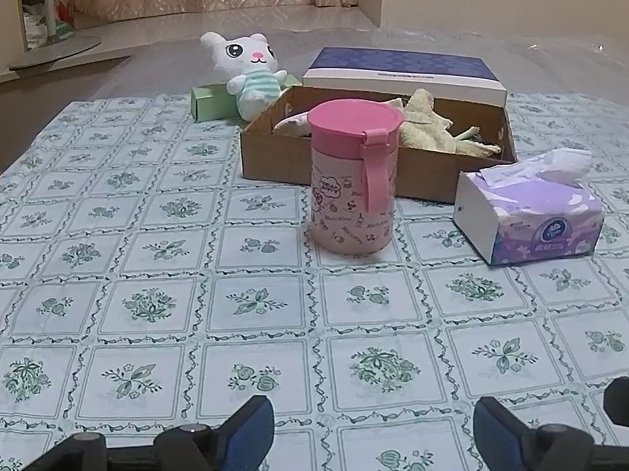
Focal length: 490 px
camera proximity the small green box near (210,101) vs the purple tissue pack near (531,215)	the purple tissue pack
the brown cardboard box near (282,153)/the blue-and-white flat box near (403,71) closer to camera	the brown cardboard box
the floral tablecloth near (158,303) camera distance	41 cm
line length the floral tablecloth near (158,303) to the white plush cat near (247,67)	48 cm
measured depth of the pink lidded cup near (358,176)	44 cm
